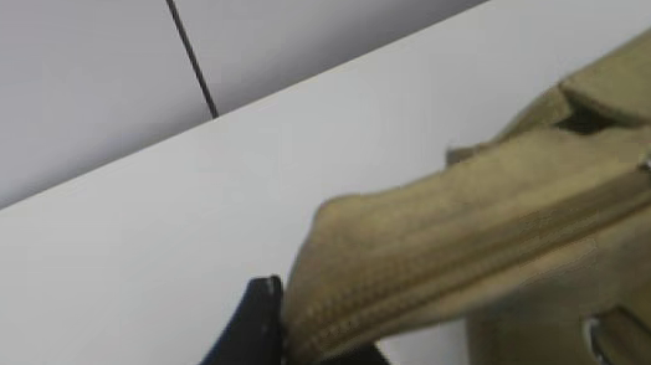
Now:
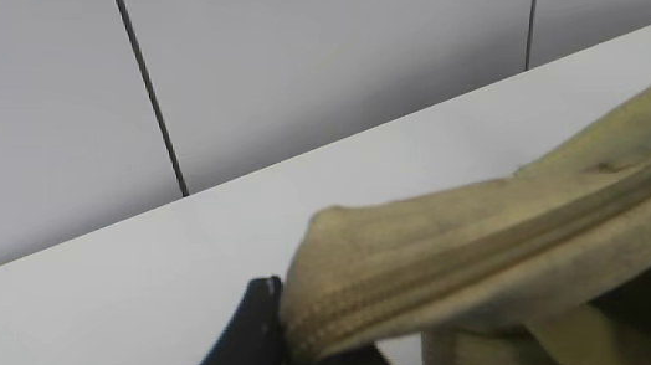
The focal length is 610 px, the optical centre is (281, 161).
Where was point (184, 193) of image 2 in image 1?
[212, 115]
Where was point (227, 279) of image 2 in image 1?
[260, 198]
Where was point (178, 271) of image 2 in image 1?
[210, 192]
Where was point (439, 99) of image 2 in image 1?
[475, 5]
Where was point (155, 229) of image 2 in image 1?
[185, 152]
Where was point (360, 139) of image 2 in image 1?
[392, 50]
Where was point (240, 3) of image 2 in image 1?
out of view
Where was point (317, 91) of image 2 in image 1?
[345, 1]
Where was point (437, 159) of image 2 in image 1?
[475, 66]
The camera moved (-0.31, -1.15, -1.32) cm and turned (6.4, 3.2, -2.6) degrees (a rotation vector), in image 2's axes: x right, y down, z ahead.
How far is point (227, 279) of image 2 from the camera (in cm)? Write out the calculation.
Same point in image 1: (260, 198)
Lens distortion: small
Without the rotation = (260, 198) rotated by (-6.4, -3.2, 2.6) degrees = (222, 266)
Parallax in y = 266 - 279 = -13 px
Pixels from centre = 266 - 161 = 105 px
Depth = (focal length * move down - pixels from centre * move ahead) / parallax = (610 * (-1.15) - 105 * (-1.32)) / (-13) = (-701.5 - (-138.6)) / (-13) = -562.9 / (-13) = 43.3 cm
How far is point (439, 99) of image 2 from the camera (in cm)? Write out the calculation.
Same point in image 1: (475, 5)
Lens distortion: small
Without the rotation = (475, 5) rotated by (-6.4, -3.2, 2.6) degrees = (440, 86)
Parallax in y = 86 - 99 = -13 px
Pixels from centre = 86 - 161 = -75 px
Depth = (focal length * move down - pixels from centre * move ahead) / parallax = (610 * (-1.15) - (-75) * (-1.32)) / (-13) = (-701.5 - 99) / (-13) = -800.5 / (-13) = 61.6 cm
